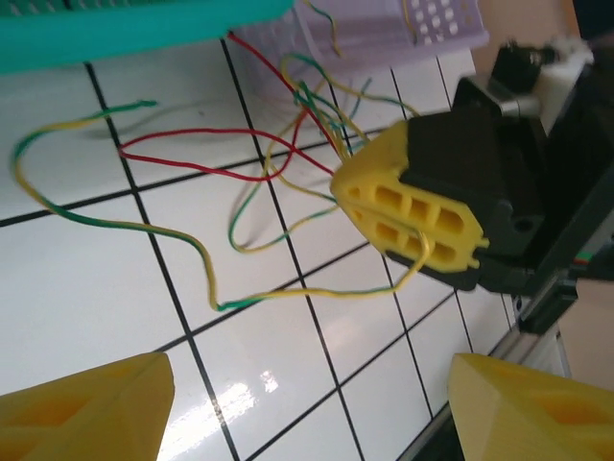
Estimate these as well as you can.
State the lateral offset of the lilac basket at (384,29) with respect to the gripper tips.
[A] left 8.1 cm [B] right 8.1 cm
B
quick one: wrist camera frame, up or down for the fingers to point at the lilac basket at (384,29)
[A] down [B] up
B
